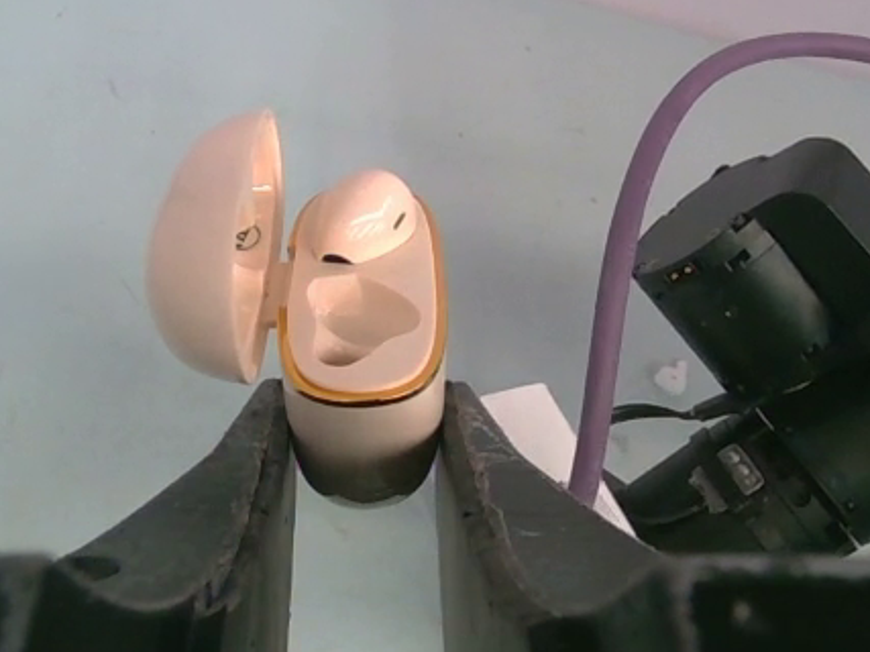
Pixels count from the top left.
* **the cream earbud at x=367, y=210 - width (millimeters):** 17
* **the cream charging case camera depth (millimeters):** 120
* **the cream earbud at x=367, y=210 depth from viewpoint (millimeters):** 126
